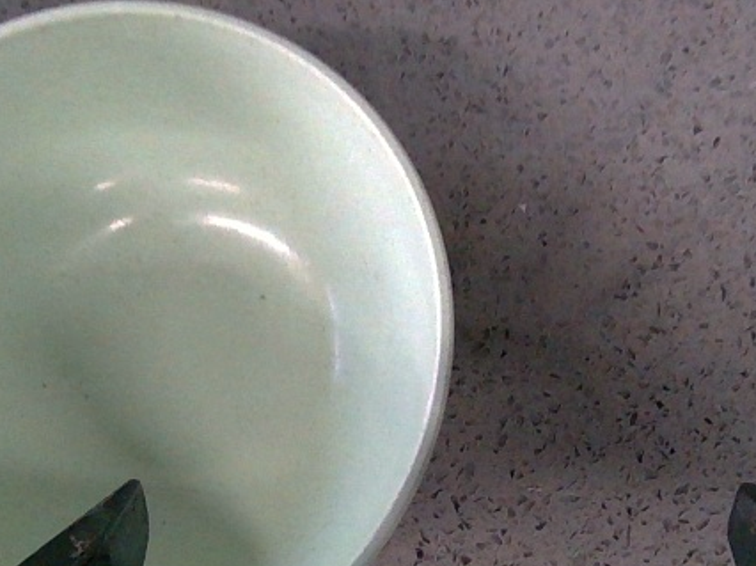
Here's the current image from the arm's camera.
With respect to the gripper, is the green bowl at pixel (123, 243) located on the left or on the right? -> left
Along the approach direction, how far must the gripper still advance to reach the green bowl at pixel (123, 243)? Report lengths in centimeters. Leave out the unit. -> 9.7
